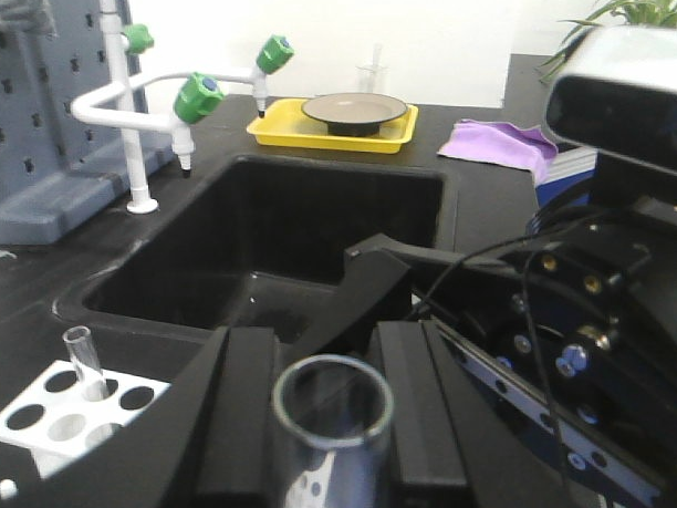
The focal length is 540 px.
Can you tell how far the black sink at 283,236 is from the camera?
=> approximately 1.043 meters
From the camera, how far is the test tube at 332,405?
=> approximately 0.102 meters
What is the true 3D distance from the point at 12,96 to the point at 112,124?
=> approximately 0.195 meters
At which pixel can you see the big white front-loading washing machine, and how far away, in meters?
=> No big white front-loading washing machine in view, so I can't say.
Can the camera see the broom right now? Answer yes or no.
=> no
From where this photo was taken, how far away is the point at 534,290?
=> approximately 0.183 meters
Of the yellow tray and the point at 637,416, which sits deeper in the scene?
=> the yellow tray
